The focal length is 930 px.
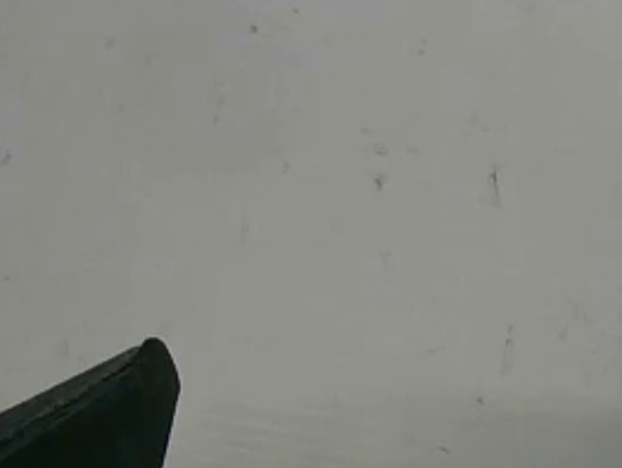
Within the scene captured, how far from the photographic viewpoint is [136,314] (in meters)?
0.253

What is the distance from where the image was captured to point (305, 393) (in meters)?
0.240

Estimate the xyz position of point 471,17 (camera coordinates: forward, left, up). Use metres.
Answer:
(0.320, -0.056, 0.075)

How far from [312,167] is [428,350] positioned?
69 millimetres

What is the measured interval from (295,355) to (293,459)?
0.094ft

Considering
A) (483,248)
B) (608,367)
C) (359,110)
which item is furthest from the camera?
(359,110)

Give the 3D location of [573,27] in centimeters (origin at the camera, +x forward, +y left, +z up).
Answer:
(31.9, -9.2, 7.3)

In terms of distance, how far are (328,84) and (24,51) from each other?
3.68 inches

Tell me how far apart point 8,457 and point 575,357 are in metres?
0.175

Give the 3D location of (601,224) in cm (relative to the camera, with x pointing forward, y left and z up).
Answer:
(27.1, -8.7, 0.3)

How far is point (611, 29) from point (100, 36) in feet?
0.562

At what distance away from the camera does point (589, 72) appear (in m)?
0.307

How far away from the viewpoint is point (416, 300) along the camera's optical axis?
256mm

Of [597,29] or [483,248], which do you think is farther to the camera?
[597,29]

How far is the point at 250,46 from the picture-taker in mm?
310

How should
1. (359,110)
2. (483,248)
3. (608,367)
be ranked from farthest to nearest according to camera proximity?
(359,110) > (483,248) > (608,367)

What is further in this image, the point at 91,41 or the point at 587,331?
the point at 91,41

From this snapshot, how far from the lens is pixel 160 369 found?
0.152 meters

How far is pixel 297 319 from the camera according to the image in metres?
0.253

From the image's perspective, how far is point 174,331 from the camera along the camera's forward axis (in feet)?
0.822

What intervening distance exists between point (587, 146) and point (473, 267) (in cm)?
6.2

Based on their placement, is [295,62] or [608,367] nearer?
[608,367]

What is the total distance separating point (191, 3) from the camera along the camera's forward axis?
321 mm
